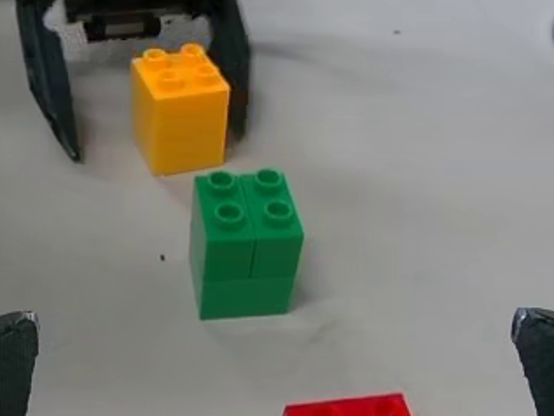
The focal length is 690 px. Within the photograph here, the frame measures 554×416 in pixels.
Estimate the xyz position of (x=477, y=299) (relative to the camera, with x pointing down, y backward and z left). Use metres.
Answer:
(0.032, -0.245, -0.069)

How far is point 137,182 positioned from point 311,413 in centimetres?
13.7

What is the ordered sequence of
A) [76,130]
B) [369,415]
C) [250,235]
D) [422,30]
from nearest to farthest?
1. [369,415]
2. [250,235]
3. [76,130]
4. [422,30]

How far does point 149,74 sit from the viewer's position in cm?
25.9

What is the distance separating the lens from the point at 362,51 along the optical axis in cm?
36.7

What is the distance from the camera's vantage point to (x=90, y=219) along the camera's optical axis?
24.7cm

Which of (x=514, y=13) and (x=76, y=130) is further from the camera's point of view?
(x=514, y=13)

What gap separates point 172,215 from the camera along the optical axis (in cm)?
25.5

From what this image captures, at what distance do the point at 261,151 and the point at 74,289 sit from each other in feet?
0.337

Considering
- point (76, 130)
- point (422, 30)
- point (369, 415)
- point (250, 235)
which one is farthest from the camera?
point (422, 30)

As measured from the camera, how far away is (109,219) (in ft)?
0.815

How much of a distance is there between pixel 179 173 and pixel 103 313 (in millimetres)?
75

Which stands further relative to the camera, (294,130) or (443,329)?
(294,130)

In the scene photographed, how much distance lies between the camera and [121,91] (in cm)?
30.9

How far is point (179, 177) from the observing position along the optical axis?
0.271 meters

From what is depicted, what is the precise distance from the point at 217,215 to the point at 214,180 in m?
0.019

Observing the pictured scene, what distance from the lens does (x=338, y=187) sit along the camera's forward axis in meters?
0.279

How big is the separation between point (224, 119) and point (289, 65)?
0.089 m

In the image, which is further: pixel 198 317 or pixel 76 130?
pixel 76 130

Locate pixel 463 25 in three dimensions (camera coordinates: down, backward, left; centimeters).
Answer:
(-10.2, -40.6, -10.4)

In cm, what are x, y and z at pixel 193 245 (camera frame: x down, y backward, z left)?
(1.3, -22.7, 2.8)

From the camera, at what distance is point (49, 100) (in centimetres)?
26.8

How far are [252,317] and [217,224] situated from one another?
39 mm
